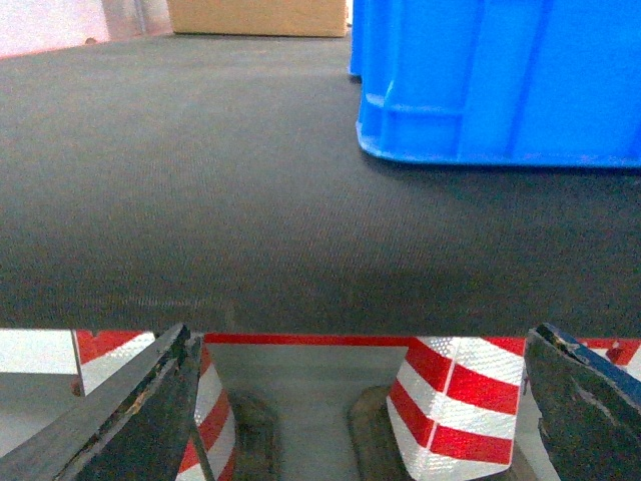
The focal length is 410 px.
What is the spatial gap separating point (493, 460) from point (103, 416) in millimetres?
795

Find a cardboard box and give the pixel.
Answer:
(259, 15)

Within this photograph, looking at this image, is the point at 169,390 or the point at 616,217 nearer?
the point at 169,390

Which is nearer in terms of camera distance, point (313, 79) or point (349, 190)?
point (349, 190)

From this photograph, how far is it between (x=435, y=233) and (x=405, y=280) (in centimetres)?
2.8

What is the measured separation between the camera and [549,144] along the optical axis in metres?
0.215

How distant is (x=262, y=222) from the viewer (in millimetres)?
200

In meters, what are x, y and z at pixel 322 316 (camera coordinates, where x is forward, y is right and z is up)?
(0.193, -0.004, -0.031)

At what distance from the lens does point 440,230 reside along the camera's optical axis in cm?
19.5

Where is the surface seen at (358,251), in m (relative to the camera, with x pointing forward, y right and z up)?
(0.189, 0.013, 0.000)

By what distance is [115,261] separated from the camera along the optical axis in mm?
192

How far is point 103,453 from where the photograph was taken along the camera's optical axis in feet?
0.214

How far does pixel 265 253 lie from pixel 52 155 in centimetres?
17.9

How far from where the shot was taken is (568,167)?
229mm

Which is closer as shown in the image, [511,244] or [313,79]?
[511,244]

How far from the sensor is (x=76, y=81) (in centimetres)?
49.1

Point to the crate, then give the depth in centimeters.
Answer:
(501, 81), 19.2 centimeters

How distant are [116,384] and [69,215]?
0.563 feet

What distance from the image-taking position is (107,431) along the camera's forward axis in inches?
2.68
